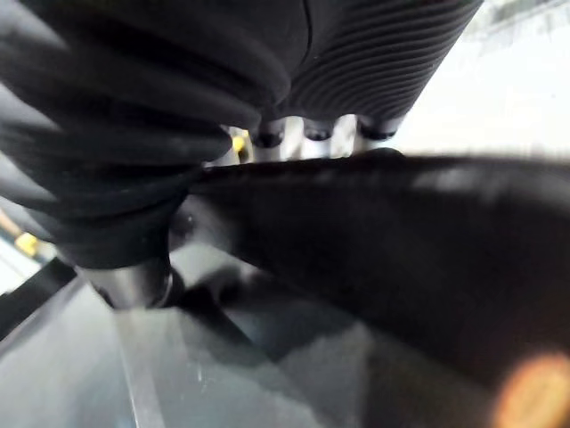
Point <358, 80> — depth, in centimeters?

8.3cm

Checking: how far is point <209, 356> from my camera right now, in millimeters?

87mm

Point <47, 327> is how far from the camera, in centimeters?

16.8cm

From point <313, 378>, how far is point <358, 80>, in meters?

0.087m

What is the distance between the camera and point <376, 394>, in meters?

0.062m

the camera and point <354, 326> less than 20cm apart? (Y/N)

Y

